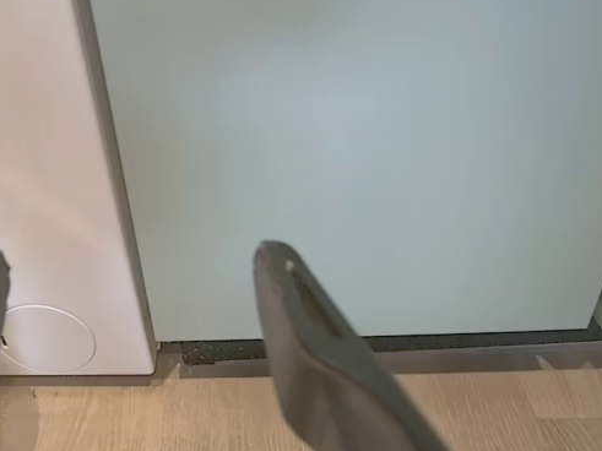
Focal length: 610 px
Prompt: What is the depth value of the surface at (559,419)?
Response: 0.700 m.

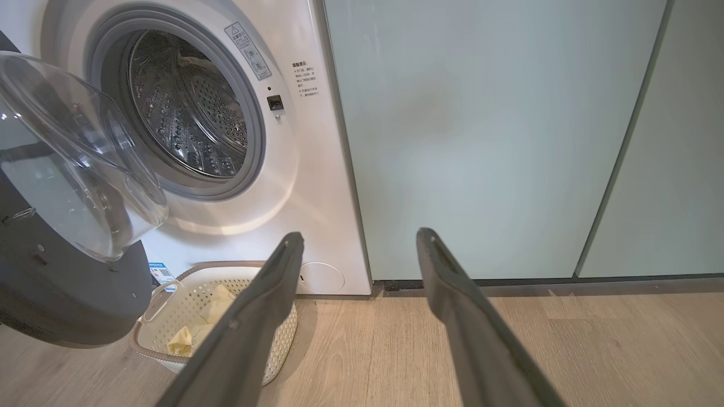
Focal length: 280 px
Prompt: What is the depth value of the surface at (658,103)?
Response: 0.375 m.

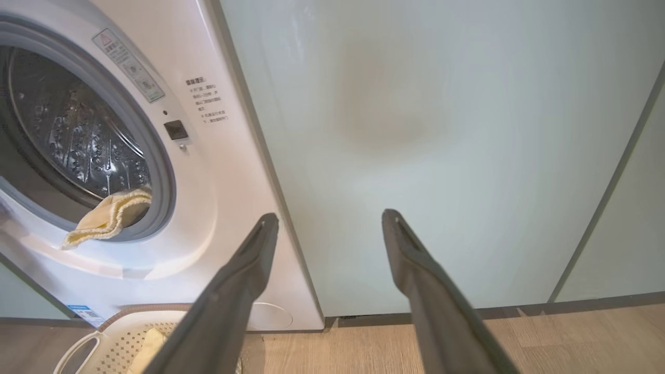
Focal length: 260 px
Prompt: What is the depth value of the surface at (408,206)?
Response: 0.342 m.

